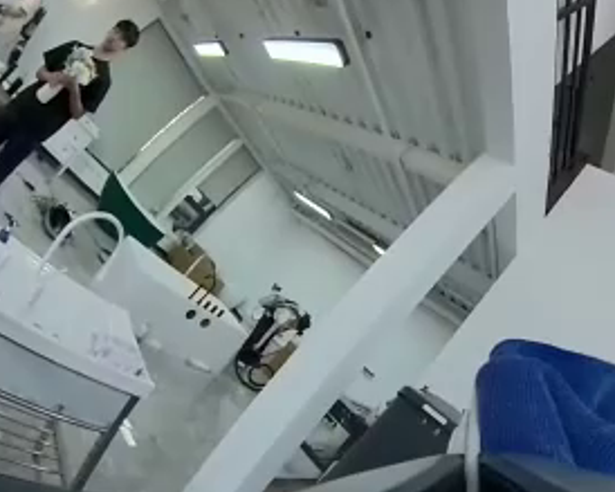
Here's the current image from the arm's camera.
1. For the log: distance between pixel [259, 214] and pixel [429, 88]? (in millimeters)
Approximately 5199 millimeters.
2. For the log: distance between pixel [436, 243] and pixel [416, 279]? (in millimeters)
Approximately 213 millimeters.
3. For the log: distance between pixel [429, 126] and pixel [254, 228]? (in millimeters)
Approximately 5044 millimeters.
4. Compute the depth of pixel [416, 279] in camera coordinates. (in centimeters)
Approximately 161.0 centimeters.
